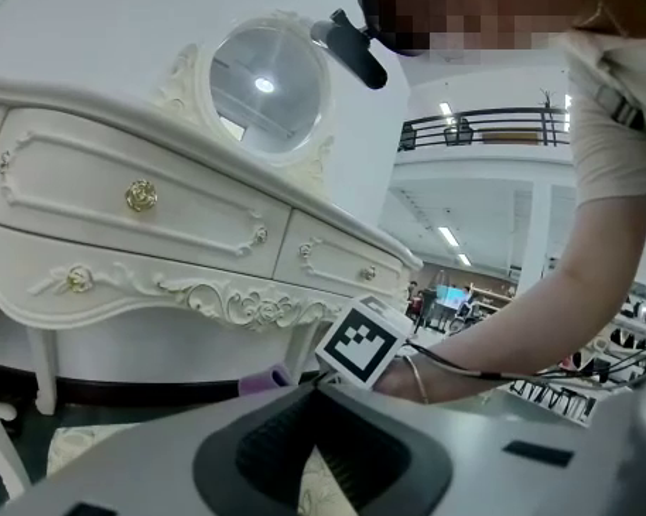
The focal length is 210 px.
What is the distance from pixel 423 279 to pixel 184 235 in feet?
22.43

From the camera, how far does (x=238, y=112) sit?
1.964 ft

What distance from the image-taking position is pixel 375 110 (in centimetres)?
100.3

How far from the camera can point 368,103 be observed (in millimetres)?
958

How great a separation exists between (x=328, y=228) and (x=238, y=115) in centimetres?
55.0

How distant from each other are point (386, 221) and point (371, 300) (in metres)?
5.20

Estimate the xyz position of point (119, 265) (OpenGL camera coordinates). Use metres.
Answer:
(-0.213, -0.003, -0.170)

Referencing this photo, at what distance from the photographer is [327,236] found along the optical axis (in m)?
0.38

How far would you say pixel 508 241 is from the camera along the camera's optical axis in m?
3.73

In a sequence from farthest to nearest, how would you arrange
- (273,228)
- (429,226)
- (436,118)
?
(429,226)
(436,118)
(273,228)

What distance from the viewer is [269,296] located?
12.51 inches

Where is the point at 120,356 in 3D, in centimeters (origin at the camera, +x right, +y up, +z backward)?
(-62.5, -29.6, -45.7)

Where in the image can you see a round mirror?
[266,85]

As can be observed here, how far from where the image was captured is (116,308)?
172 mm

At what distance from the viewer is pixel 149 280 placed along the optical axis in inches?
7.73

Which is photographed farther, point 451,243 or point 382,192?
point 451,243

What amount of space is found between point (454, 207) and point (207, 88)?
163.58 inches

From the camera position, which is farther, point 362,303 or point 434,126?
point 434,126
